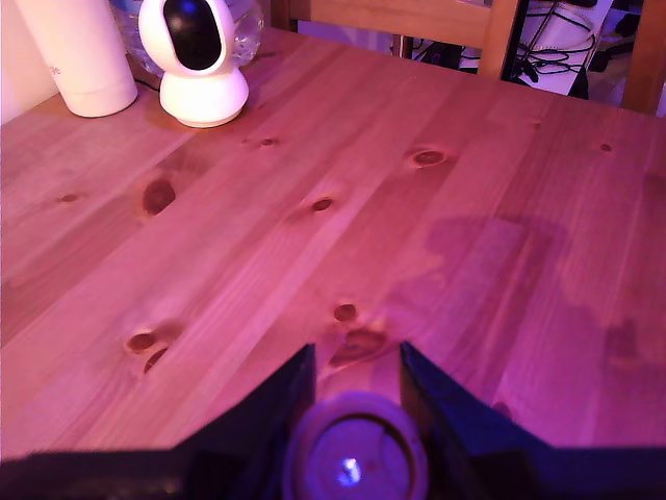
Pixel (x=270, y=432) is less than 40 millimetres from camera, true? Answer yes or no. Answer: No.
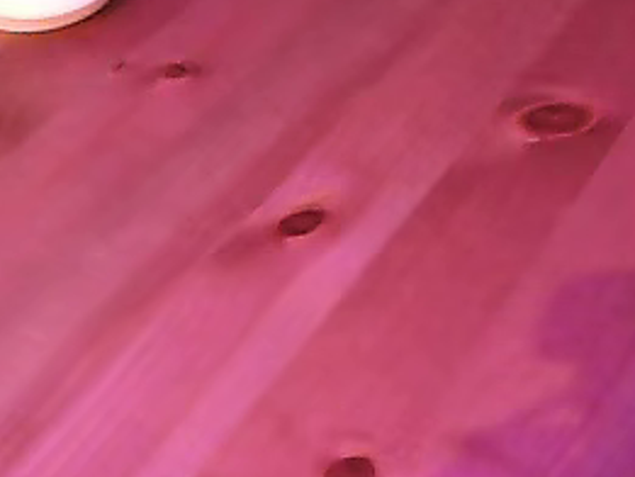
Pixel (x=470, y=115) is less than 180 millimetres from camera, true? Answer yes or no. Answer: No.
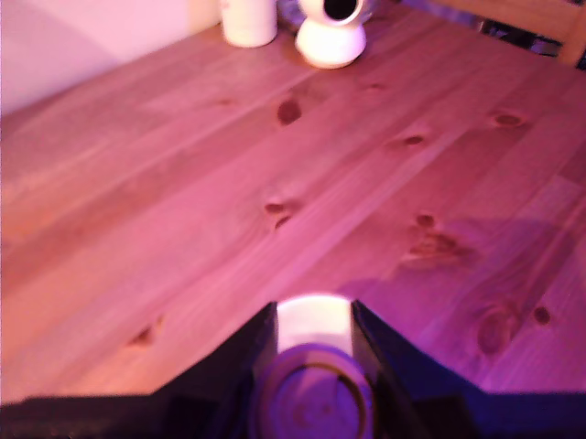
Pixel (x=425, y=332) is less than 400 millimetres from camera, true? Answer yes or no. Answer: Yes.
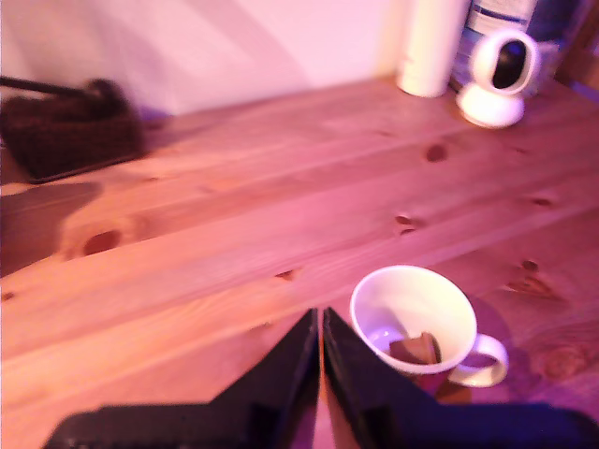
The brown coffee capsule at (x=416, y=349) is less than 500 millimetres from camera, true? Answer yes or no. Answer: Yes.
